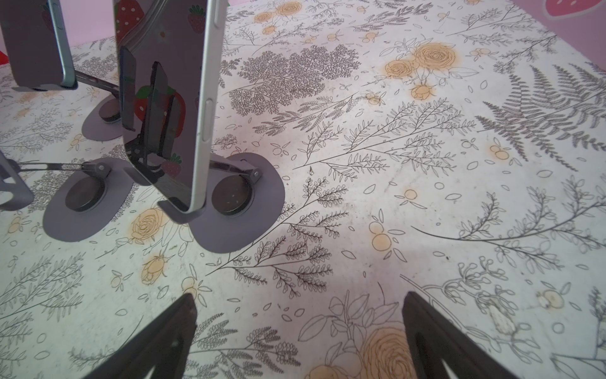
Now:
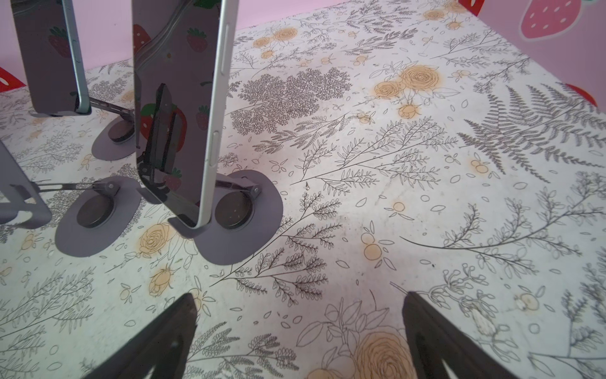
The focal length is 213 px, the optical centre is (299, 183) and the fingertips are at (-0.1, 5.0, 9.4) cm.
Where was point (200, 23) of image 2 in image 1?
out of view
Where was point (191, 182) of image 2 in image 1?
[186, 165]
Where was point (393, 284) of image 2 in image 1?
[403, 277]
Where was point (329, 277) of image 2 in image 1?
[334, 268]
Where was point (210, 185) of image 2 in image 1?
[202, 166]
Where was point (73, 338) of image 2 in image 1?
[61, 326]
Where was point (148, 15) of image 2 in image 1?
out of view
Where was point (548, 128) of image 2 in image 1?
[576, 111]
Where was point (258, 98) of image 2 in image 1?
[259, 77]
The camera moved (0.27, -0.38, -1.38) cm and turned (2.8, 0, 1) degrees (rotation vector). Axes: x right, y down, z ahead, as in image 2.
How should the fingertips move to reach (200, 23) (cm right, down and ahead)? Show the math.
Same point in image 1: out of view, so can't triangulate
Estimated depth ~ 8.7 cm
Right of the camera ~ -4.0 cm
Down from the camera ~ -6.1 cm
Offset = (right, down, depth) - fingertips = (-4.0, -6.1, 8.7) - (-0.1, 5.0, 9.4) = (-3.9, -11.1, -0.7) cm
Is that point where the fingertips would close? no
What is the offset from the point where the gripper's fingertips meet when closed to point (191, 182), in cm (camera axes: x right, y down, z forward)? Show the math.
Same point in image 1: (186, 165)
Lens distortion: small
Without the rotation = (186, 165) rotated by (-2.8, 0, -1) degrees = (186, 177)
Disparity in x = 186 - 191 = -5 px, too small to triangulate
Estimated depth ~ 11.5 cm
Right of the camera = (x - centre x) * depth / focal length = (191 - 299) * 11.5 / 213 = -5.8 cm
Down from the camera = (y - centre y) * depth / focal length = (182 - 183) * 11.5 / 213 = -0.1 cm
Offset = (right, down, depth) - fingertips = (-5.8, -0.1, 11.5) - (-0.1, 5.0, 9.4) = (-5.7, -5.1, 2.1) cm
Is that point where the fingertips would close? no
